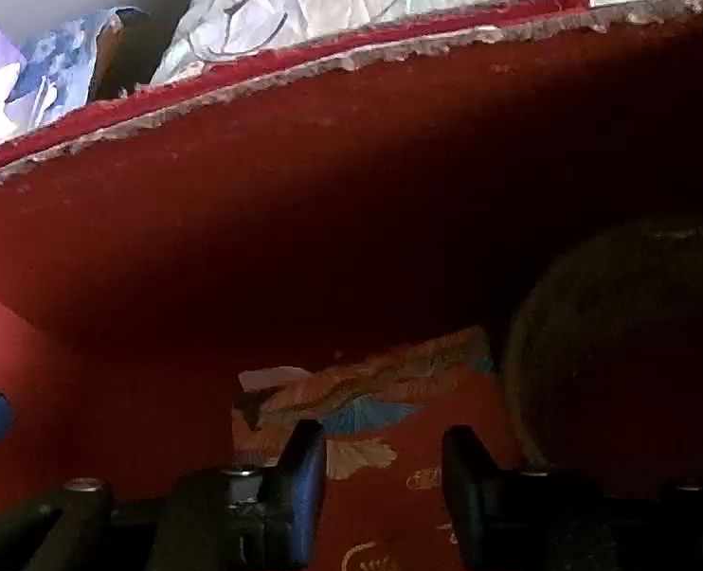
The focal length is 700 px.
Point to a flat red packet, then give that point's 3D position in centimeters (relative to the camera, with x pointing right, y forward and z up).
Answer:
(385, 504), at (0.9, 18.2, -5.8)

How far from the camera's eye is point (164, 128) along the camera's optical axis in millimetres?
167

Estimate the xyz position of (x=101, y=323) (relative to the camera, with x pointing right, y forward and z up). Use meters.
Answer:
(-0.102, 0.278, -0.016)

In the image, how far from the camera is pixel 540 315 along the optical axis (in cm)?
17.9

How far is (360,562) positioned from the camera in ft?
0.575

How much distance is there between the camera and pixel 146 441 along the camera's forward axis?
0.922 feet

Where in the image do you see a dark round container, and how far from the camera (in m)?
(669,352), 0.197 m

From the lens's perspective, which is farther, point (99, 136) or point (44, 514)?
point (99, 136)

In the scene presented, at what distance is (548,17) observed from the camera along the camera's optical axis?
0.130 metres

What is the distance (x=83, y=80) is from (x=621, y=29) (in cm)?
46.6

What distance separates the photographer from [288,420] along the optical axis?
0.207 metres

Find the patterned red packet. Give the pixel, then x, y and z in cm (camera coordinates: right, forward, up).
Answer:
(375,561), at (0.6, 17.4, -7.1)

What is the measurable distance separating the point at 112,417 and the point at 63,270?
3.29 inches

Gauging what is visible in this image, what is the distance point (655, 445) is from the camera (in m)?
0.187

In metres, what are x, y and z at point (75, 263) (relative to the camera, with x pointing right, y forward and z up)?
(-0.096, 0.235, 0.007)

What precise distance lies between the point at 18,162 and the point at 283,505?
0.455ft

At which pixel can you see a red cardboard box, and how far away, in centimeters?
[214, 258], 21.9 centimeters

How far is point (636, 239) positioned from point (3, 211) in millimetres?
189

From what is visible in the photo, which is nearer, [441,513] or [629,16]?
[629,16]

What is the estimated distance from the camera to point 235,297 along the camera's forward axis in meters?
0.240
